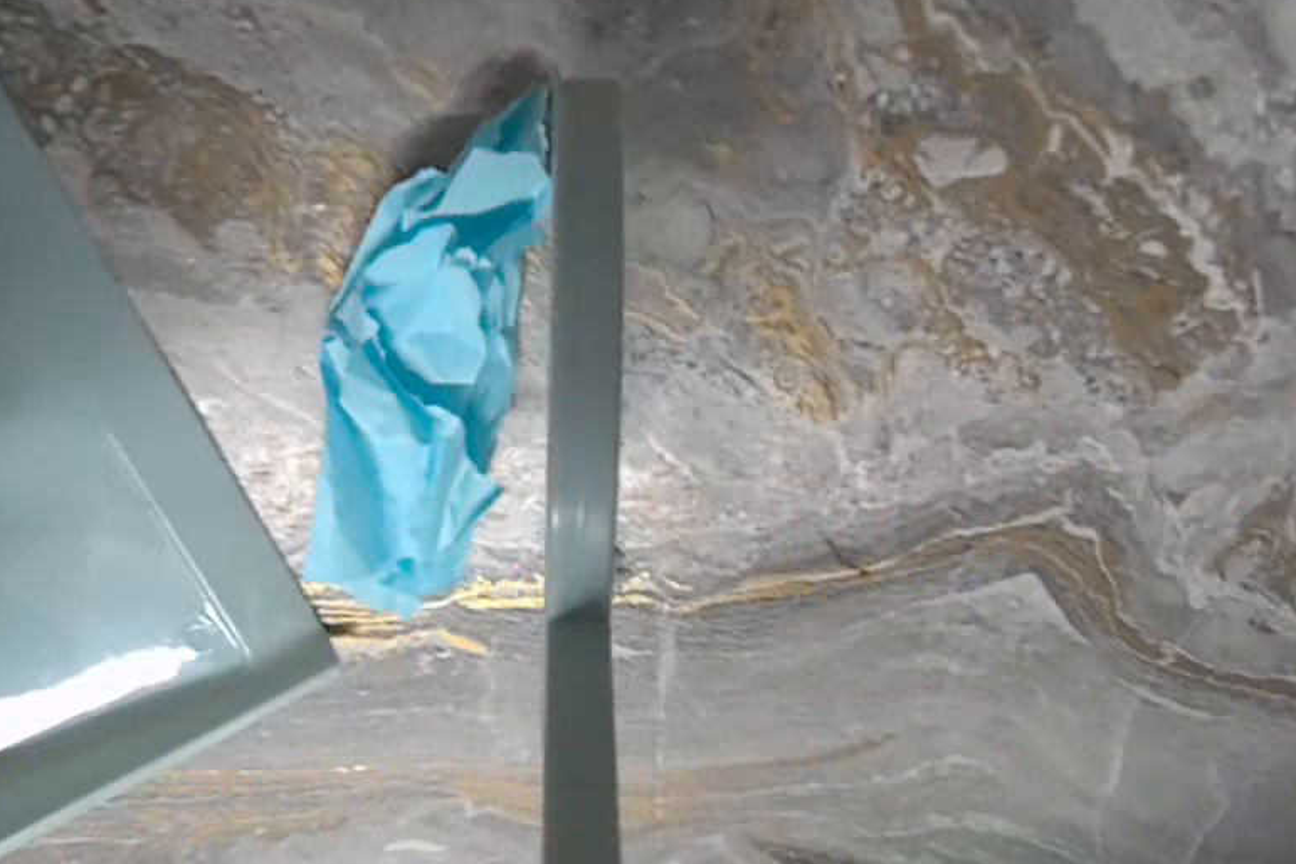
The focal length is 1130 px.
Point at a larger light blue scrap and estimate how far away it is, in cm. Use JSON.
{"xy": [421, 326], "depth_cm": 19.9}
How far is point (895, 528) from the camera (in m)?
0.232
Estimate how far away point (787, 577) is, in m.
0.237
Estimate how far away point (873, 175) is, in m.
0.202
